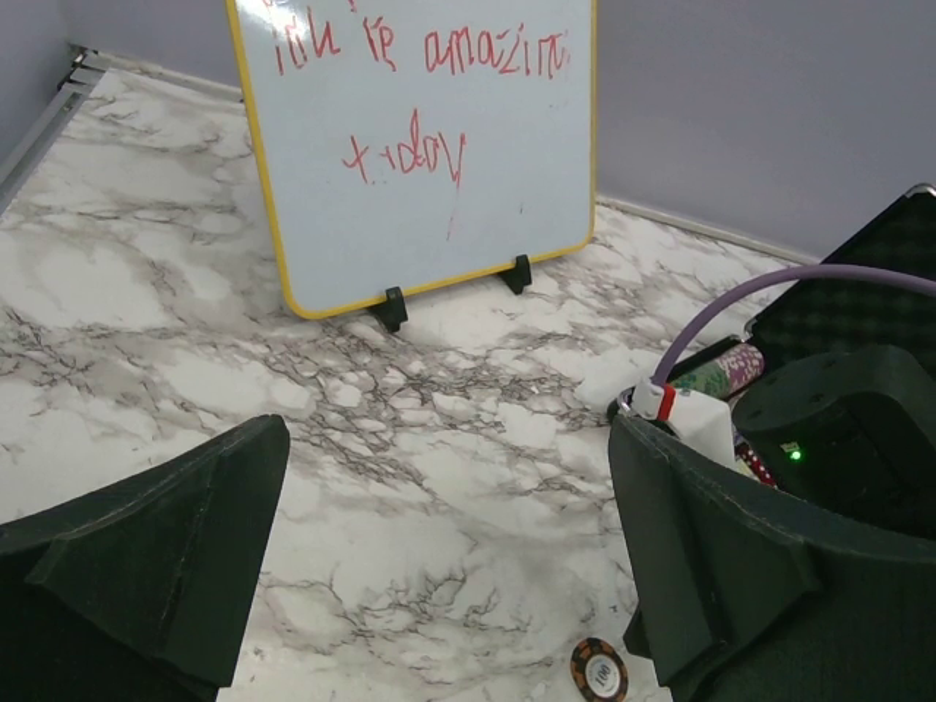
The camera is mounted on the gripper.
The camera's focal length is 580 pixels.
### In a straight line, how far is the whiteboard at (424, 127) from the fingertips? In cm, please. Digits only.
39.5

### How far does the arm still need to advance before the fingertips are even with the red-edged chip? In cm, please. Digits only.
0.7

### Which way should the end effector shift to line up with the red-edged chip, left or right?
right

